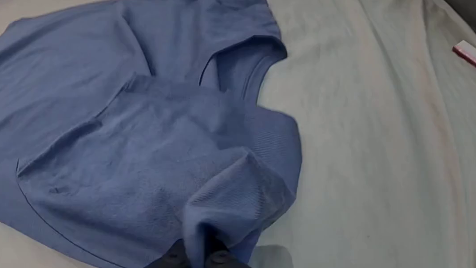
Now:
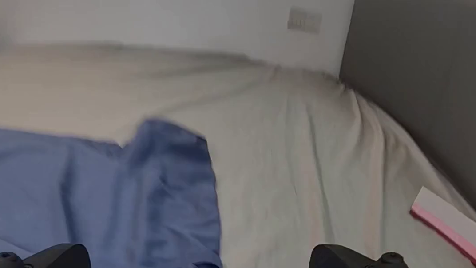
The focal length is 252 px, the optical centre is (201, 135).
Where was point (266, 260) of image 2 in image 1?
[326, 51]
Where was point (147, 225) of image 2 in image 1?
[210, 27]
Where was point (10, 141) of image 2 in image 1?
[63, 15]
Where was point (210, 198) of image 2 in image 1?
[265, 11]
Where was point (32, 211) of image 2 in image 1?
[95, 42]
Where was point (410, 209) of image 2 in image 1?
[454, 47]
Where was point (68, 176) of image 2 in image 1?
[127, 15]
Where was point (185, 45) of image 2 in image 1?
out of view
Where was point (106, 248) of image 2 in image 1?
[174, 46]
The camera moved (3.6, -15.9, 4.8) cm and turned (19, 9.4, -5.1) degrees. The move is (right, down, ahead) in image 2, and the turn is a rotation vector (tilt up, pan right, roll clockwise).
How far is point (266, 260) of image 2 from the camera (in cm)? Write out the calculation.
Match in image 1: (326, 51)
Lens distortion: too large to triangulate
Depth ~ 30.3 cm
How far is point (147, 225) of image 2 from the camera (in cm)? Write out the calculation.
Match in image 1: (210, 27)
Lens distortion: too large to triangulate
Depth ~ 32.6 cm
